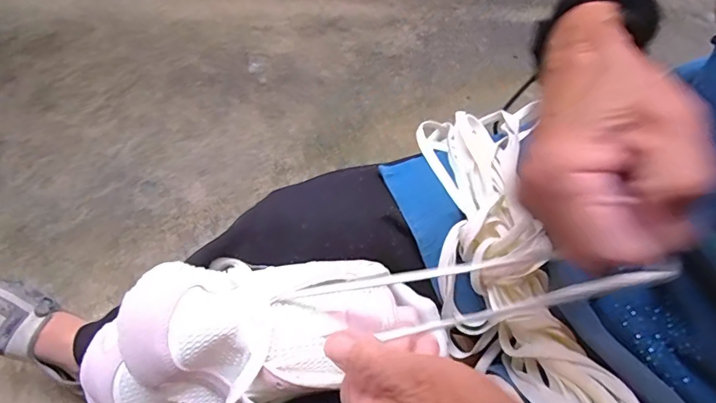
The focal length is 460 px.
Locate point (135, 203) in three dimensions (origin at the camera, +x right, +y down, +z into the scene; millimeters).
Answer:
(-397, 3, 797)

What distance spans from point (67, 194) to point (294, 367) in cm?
71.7

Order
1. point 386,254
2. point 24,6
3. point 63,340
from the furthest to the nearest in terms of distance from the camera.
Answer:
1. point 24,6
2. point 63,340
3. point 386,254

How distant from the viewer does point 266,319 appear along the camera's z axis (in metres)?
0.289

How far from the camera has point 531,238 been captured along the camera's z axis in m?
0.322

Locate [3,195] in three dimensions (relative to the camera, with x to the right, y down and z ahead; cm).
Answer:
(-65.2, -1.1, 80.5)

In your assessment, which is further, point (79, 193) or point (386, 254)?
point (79, 193)

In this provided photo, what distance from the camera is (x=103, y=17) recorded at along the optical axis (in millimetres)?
1073

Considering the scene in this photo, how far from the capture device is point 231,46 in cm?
103.3

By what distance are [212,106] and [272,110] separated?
0.405 ft

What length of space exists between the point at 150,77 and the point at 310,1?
425mm

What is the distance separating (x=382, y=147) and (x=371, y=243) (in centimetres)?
53.9

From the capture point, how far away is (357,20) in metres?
1.102

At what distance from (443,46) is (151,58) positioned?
0.645m

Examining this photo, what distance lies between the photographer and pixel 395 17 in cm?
111.7

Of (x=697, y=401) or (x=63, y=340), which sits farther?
(x=63, y=340)

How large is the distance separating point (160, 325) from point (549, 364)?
24.3 centimetres

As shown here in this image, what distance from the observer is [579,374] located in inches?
11.43

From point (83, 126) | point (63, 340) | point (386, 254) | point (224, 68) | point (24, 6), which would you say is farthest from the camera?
point (24, 6)

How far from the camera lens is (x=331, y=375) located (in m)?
0.281

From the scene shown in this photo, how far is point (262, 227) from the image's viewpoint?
37.7 centimetres

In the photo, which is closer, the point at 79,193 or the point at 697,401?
the point at 697,401

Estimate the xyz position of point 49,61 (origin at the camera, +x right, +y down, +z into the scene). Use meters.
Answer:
(-0.690, -0.312, 0.997)
